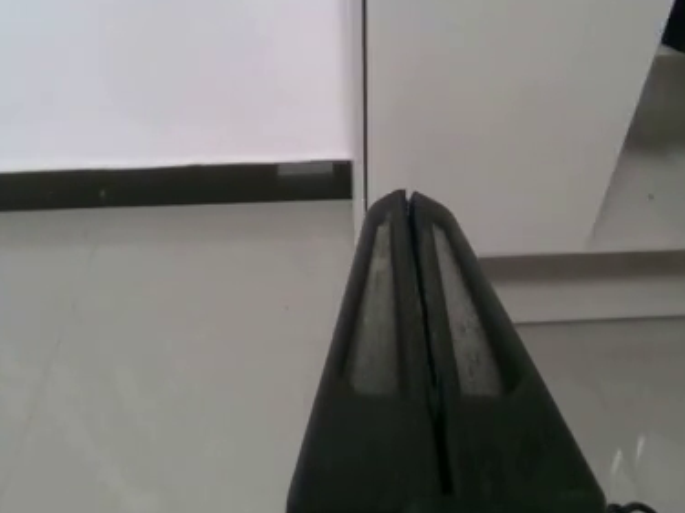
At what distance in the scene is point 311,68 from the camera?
2.426 ft

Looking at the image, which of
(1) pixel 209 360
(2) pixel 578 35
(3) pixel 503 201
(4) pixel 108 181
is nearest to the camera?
(2) pixel 578 35

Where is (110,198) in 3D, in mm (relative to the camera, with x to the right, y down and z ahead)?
(-329, -83, 857)

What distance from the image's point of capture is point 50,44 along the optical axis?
708 mm

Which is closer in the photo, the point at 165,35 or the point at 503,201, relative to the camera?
the point at 503,201

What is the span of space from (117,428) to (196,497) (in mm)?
120

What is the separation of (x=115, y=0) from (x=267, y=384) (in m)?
0.466

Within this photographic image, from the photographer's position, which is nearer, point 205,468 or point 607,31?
point 607,31

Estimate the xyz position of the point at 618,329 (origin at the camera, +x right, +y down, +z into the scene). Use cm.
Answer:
(33.3, 8.8, 71.5)

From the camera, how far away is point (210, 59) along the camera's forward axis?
72.7 centimetres

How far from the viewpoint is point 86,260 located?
80.3 cm

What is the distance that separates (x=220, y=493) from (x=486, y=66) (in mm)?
464

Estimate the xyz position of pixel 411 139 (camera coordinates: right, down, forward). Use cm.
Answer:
(6.0, -10.2, 51.7)

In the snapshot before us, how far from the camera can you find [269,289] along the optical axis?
30.11 inches

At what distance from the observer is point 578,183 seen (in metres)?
0.555

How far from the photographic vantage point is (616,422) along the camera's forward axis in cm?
63.5

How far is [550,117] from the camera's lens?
1.662 ft

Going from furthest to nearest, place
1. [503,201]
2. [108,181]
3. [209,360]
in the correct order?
[108,181], [209,360], [503,201]

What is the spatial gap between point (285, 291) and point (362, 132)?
30.7cm

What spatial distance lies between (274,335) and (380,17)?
40.2 centimetres

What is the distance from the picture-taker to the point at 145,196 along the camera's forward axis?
857 millimetres

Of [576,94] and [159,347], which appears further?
[159,347]

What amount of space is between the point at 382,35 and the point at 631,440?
0.482 metres
